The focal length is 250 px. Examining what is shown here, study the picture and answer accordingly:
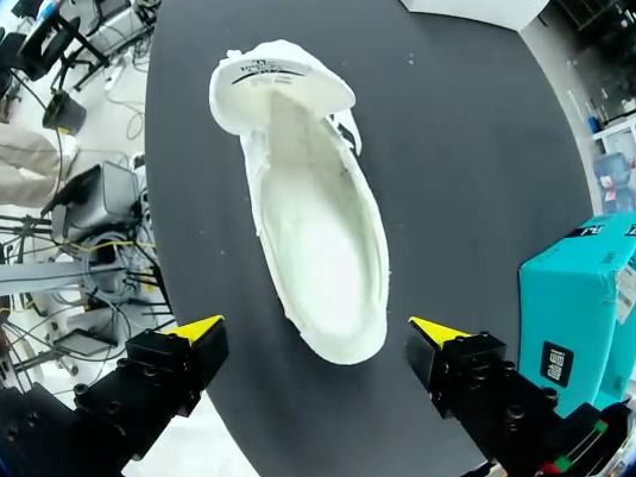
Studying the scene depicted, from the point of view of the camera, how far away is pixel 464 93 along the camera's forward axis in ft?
0.821

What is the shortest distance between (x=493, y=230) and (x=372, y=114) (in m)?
0.195

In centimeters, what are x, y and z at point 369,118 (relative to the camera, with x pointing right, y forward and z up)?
(5.5, 24.5, 12.9)

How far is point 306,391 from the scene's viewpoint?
0.239 m

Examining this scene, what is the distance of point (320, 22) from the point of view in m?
0.247

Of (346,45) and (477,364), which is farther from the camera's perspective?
(346,45)

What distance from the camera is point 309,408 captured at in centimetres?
23.8

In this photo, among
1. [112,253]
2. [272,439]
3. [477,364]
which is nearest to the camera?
[477,364]

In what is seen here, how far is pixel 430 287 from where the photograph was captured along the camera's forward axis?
24.3 cm

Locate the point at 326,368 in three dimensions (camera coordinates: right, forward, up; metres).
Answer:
(0.009, 0.239, -0.136)

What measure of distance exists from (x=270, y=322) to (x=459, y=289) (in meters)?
0.206

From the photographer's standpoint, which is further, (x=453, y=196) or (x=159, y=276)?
(x=159, y=276)

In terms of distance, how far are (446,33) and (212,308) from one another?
495 millimetres

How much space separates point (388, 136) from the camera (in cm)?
24.6

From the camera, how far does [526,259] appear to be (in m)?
0.248

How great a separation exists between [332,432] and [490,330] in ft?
0.759

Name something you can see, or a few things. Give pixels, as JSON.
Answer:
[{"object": "shoe", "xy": [316, 238]}]

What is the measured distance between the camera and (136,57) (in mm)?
982
